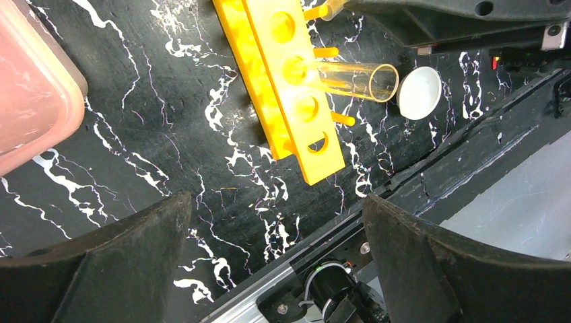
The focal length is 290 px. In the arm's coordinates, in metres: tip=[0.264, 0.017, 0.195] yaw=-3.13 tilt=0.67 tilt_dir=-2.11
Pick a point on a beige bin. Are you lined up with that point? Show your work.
Beige bin: pixel (42, 81)
Spot straight below the gripper: (213, 131)
Gap right in the picture ≈ -0.104 m
Gap up in the picture ≈ 0.058 m
Picture right, in the arm's axes = (cos(yaw), sin(yaw)) = (cos(-3.13), sin(-3.13)) = (-1.000, -0.012)
Picture up, in the arm's axes = (-sin(yaw), cos(yaw)) = (0.012, -1.000)
Move = gap right * picture right + gap up * picture up = -0.104 * (-1.000, -0.012) + 0.058 * (0.012, -1.000) = (0.105, -0.057) m
New position = tip + move = (0.264, 0.017) + (0.105, -0.057) = (0.369, -0.040) m
Length of the move = sqrt(0.105^2 + (-0.057)^2) = 0.119 m
Lined up (within 0.02 m)? 0.119 >= 0.02, so no
